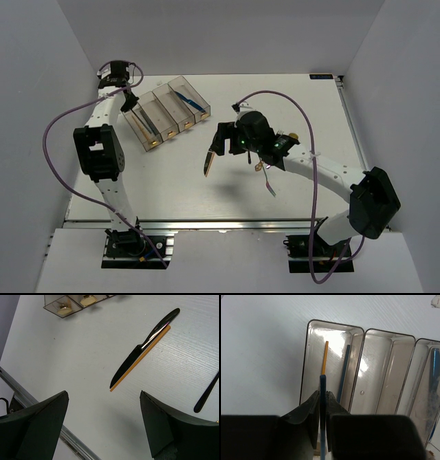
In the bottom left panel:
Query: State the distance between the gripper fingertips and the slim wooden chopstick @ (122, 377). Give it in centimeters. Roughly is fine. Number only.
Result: 17
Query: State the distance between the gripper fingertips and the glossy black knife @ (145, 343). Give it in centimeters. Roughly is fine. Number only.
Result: 19
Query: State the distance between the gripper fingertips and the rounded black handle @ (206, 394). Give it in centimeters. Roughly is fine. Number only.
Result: 20
